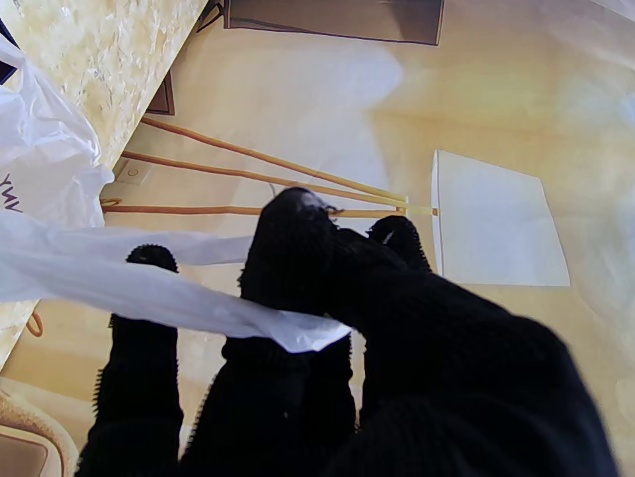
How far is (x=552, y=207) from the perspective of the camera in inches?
18.93

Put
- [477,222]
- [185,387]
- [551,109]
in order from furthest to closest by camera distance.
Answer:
[551,109]
[477,222]
[185,387]

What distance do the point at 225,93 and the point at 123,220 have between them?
252mm

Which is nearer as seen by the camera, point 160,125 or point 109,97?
point 109,97

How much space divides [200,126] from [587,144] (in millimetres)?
587

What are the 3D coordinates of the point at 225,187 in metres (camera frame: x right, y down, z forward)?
(-0.130, -0.073, 0.515)

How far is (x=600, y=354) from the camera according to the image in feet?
1.296

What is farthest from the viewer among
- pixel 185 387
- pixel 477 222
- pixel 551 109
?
pixel 551 109

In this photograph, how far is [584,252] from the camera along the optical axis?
45.4 centimetres

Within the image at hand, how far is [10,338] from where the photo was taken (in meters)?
0.360

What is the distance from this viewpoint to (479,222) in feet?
1.525

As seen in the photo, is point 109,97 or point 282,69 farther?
point 282,69

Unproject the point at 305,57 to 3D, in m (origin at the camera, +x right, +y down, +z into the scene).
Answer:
(-0.020, -0.299, 0.598)

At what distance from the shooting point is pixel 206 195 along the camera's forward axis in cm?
50.7

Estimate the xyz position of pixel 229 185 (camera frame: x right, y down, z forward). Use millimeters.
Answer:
(-125, -74, 514)

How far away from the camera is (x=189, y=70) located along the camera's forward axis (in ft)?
1.946

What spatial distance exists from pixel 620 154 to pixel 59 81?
73.7 cm

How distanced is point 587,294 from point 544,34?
47.5cm

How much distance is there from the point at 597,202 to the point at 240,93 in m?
0.548

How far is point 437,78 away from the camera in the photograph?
1.863 ft

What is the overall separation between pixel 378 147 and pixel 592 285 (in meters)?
0.324

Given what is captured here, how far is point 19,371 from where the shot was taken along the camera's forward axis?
361mm
